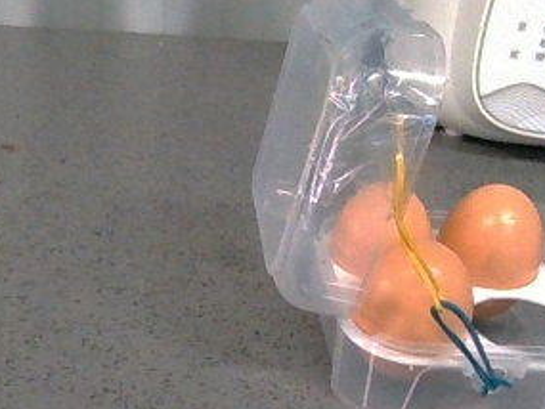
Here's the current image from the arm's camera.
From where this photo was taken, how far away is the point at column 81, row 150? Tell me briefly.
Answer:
Roughly 478 mm.
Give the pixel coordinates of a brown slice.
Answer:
I don't see the brown slice anywhere in the frame.
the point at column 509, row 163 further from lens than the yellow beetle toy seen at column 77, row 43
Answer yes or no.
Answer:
No yellow beetle toy in view, so I can't say.
